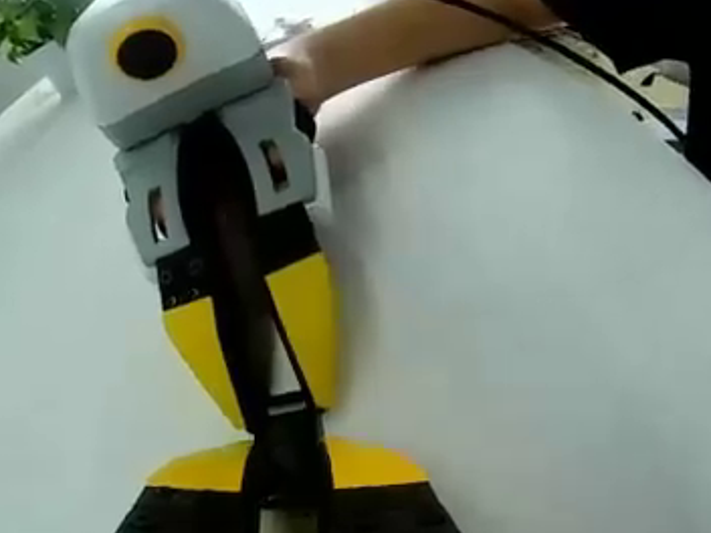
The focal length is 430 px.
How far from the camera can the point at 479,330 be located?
16.0cm

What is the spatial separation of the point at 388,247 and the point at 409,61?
7.49 inches

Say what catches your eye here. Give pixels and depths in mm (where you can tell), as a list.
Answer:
- black strap (225, 243): 168 mm
- black plastic buckle (283, 445): 129 mm
- white counter (578, 344): 145 mm
- black cable (497, 11)

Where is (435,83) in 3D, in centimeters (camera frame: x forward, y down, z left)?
(31.1, -14.0, -6.7)

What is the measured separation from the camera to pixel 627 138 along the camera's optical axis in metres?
0.218

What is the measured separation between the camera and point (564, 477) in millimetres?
114

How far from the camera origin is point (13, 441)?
15.5 cm

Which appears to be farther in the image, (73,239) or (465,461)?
(73,239)

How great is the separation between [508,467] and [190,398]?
125 millimetres

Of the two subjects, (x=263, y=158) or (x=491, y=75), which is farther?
(x=491, y=75)

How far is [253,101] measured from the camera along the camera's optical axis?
0.167 metres

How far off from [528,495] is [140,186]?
18.6cm

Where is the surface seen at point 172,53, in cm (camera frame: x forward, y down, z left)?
(12.0, -7.1, 5.8)

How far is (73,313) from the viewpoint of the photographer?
215 millimetres

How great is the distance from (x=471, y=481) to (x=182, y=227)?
13.8 cm

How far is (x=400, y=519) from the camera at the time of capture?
7.3 centimetres

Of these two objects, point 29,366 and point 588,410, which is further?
point 29,366

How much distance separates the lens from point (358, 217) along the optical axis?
22.1cm
